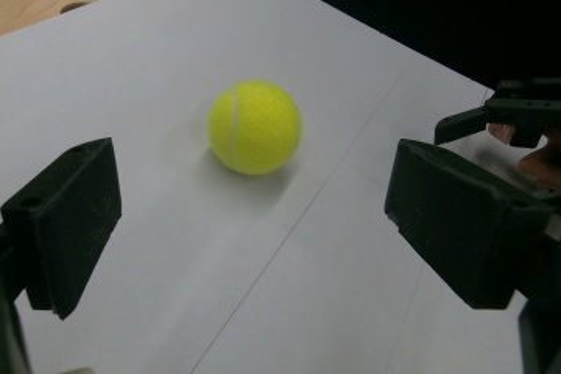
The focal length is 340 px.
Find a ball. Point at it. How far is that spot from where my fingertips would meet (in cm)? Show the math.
Where the fingertips would meet: pixel (247, 172), depth ~ 10.8 cm
Ball: pixel (254, 127), depth ~ 21.5 cm
Ahead = object depth - fingertip depth = 21.5 - 10.8 = 10.7 cm
Right of the fingertips ~ 1.0 cm
Down from the fingertips ~ -3.4 cm
Straight-line distance = sqrt(ahead**2 + right**2 + down**2) = sqrt(10.7**2 + 1.0**2 + (-3.4)**2) = 11.3 cm
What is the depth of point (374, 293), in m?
0.23
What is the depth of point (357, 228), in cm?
25.6
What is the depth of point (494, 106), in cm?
27.1
